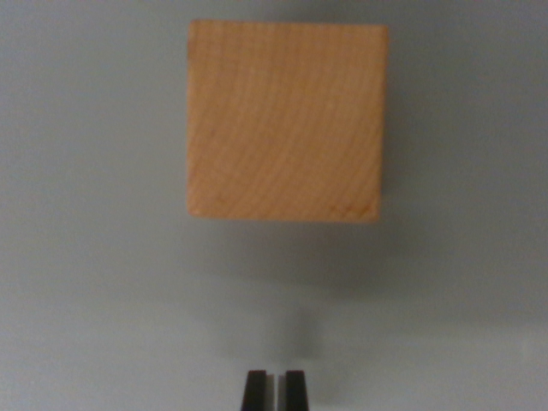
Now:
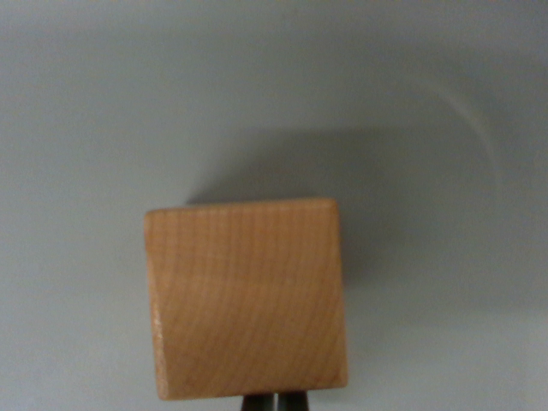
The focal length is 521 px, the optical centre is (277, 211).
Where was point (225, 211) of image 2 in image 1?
moved
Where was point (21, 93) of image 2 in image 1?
out of view
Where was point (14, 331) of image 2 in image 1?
[36, 74]
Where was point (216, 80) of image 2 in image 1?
out of view
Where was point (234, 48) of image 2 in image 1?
out of view
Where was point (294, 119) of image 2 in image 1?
out of view
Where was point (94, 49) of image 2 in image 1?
out of view
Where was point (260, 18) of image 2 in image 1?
out of view
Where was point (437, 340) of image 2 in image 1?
[471, 84]
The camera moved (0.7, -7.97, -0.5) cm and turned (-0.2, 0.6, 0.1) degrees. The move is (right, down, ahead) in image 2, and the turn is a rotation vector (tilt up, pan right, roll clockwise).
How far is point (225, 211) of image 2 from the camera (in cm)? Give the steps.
In image 1: it moved, so can't triangulate
Estimated depth: about 11.7 cm
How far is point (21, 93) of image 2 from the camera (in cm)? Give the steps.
In image 1: out of view, so can't triangulate
Estimated depth: about 16.1 cm
